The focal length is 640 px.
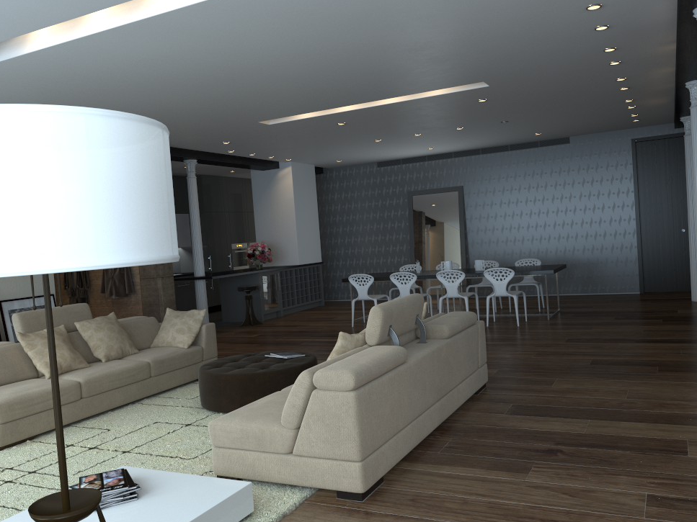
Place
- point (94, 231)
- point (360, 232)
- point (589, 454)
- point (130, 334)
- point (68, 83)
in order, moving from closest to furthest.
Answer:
point (94, 231) < point (589, 454) < point (68, 83) < point (130, 334) < point (360, 232)

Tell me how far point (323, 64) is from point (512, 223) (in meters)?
7.66

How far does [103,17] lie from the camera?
4562 mm

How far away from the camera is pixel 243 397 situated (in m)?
5.18

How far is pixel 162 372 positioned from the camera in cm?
617

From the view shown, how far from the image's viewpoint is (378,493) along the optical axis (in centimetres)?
345

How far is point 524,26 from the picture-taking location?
5168mm

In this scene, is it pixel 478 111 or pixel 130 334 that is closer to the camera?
pixel 130 334

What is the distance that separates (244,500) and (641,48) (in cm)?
548

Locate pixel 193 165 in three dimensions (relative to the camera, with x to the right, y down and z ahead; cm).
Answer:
(-260, -161, 1071)

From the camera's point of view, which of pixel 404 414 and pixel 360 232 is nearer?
pixel 404 414

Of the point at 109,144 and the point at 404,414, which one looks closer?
the point at 109,144

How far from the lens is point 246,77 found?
6.11 m

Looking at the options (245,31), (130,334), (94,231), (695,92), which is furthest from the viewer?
(695,92)

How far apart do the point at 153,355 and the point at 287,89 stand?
305cm

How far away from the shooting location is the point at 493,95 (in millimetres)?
7770

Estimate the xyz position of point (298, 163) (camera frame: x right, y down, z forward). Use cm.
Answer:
(-101, -197, 1295)

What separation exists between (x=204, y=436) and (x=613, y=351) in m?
4.37

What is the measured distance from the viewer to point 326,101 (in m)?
7.42

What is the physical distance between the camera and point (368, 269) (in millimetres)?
14086

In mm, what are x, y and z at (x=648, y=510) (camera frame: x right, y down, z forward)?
(1414, 1180, 3010)

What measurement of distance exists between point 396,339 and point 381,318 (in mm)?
208

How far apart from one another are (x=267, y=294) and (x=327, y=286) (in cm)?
295
